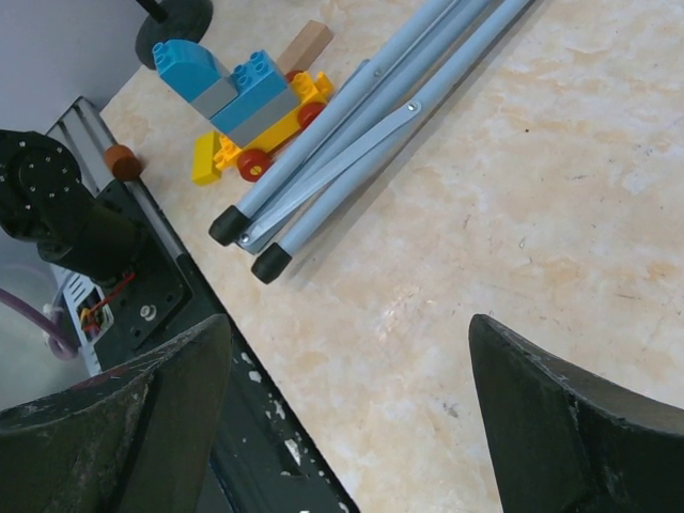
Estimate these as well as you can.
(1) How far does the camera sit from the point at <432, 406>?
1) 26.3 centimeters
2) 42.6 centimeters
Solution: 1
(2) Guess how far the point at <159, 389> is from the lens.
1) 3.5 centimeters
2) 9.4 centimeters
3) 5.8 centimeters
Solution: 2
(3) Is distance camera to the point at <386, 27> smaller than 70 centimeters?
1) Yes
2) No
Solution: 1
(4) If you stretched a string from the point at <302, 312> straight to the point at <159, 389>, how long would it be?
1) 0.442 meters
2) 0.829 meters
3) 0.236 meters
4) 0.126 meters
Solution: 3
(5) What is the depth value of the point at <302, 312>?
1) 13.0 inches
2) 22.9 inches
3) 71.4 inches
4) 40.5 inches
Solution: 1
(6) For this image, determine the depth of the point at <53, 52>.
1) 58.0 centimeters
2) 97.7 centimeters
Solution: 1
